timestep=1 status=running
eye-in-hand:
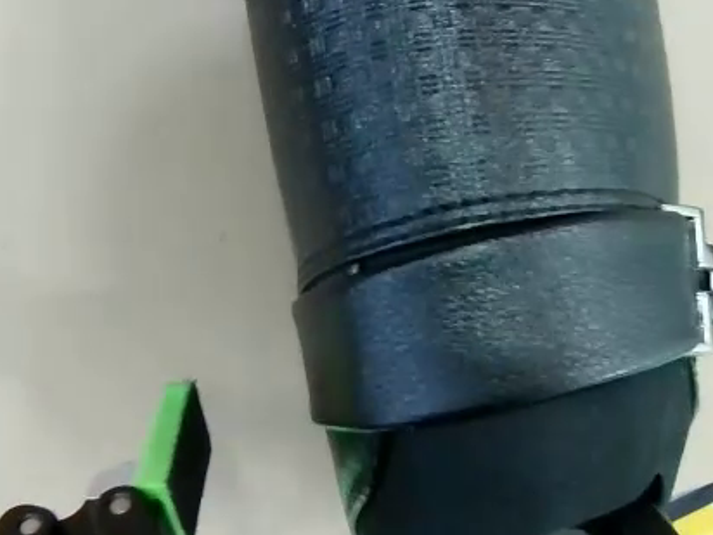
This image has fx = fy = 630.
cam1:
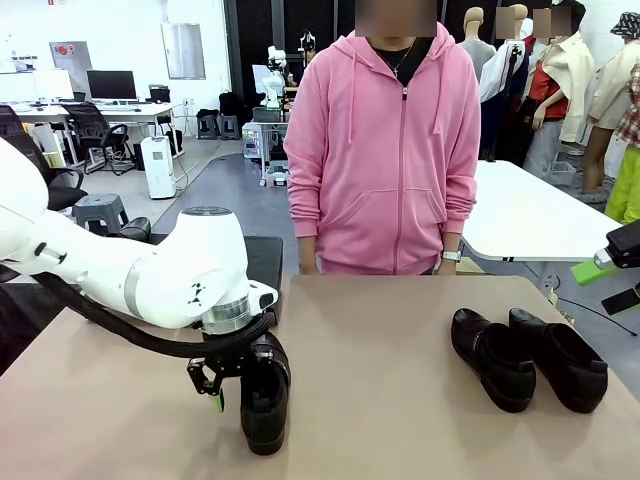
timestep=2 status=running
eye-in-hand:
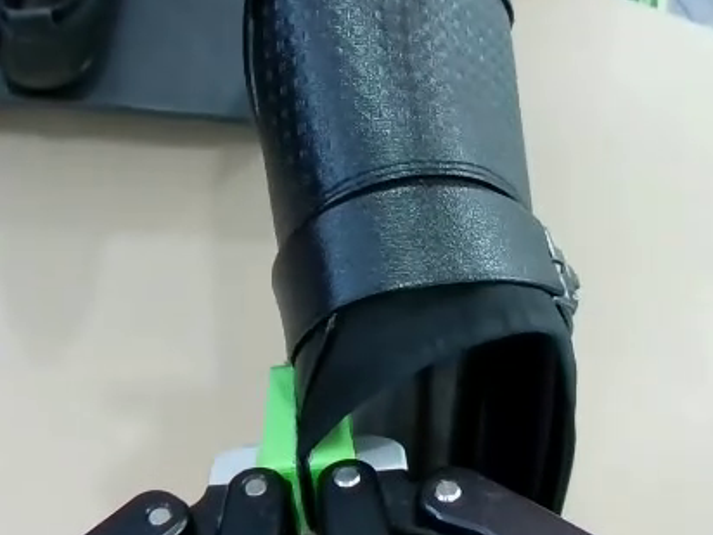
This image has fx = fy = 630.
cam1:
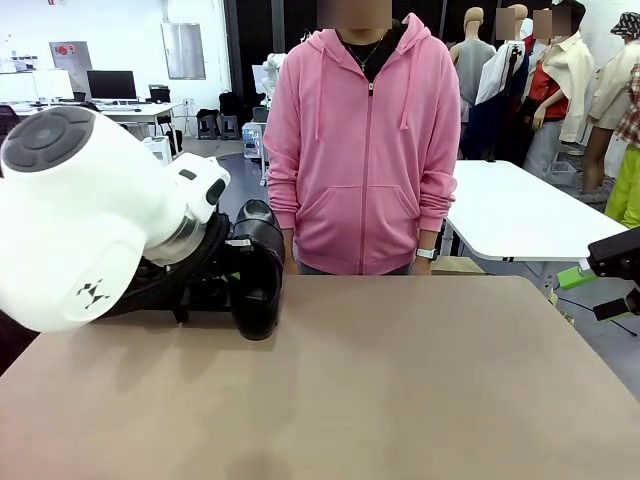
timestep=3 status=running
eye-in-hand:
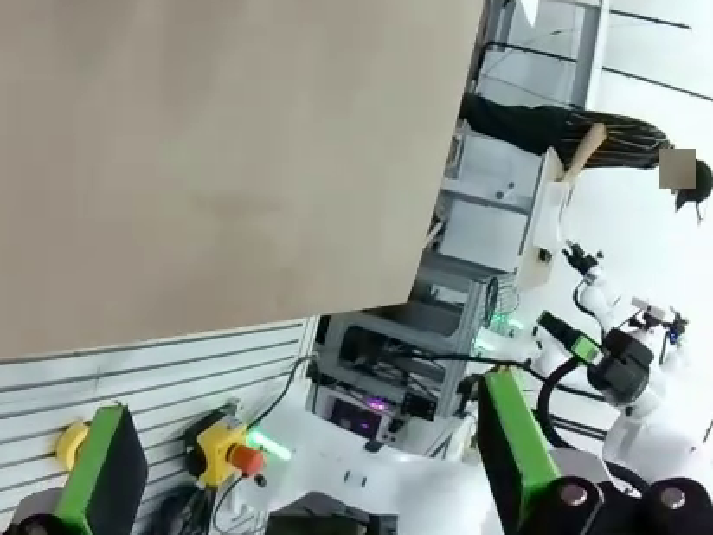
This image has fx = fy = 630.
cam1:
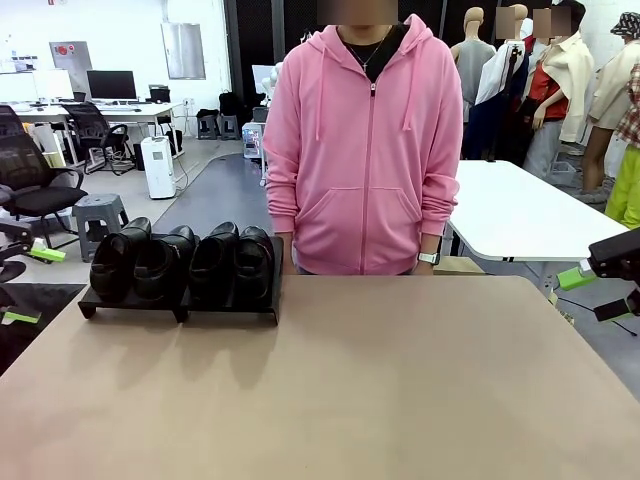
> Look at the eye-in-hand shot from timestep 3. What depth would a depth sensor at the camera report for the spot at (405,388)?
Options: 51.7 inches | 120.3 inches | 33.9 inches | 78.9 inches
120.3 inches
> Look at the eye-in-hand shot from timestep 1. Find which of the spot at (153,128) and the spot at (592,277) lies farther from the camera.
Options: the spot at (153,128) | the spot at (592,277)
the spot at (153,128)
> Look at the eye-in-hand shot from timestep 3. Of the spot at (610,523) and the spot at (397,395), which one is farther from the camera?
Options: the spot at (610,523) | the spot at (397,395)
the spot at (397,395)
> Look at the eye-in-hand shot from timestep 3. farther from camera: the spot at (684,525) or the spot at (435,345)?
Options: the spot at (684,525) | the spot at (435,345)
the spot at (435,345)
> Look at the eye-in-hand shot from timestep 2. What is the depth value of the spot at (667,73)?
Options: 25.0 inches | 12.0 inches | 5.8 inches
25.0 inches
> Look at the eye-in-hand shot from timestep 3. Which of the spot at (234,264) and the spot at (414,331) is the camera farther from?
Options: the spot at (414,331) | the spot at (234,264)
the spot at (414,331)
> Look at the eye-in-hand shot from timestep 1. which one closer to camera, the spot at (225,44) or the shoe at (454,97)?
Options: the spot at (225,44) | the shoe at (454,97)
the shoe at (454,97)
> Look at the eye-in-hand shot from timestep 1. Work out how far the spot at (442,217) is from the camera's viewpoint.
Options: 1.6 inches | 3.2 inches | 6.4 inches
3.2 inches
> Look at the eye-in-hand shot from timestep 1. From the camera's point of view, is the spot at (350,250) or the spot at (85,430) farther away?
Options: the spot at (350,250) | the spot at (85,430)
the spot at (85,430)
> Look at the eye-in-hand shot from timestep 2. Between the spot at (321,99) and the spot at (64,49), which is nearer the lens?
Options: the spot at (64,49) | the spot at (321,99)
the spot at (321,99)
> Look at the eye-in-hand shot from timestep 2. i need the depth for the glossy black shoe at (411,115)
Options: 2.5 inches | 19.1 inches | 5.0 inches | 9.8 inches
5.0 inches
